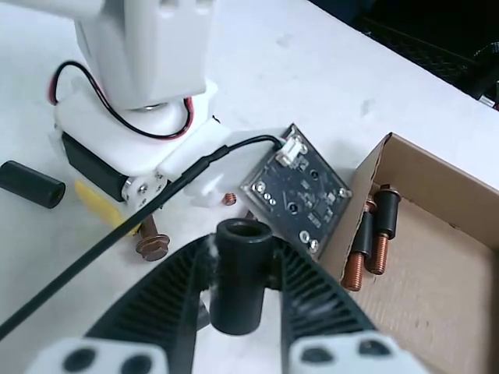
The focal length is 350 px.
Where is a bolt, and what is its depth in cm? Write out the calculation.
Location: (151, 247)
Edges: (136, 251), (159, 234)
Apparent span = sqrt((159 - 136)^2 + (251 - 234)^2) = 29 px
True span: about 1.6 cm
Depth = focal length * true span / apparent span = 350 * 1.6 / 29 = 19.3 cm
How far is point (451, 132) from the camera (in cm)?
37.4
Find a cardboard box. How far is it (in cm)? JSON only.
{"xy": [433, 300], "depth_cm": 26.0}
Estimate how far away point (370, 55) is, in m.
0.41
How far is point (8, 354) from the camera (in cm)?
17.5
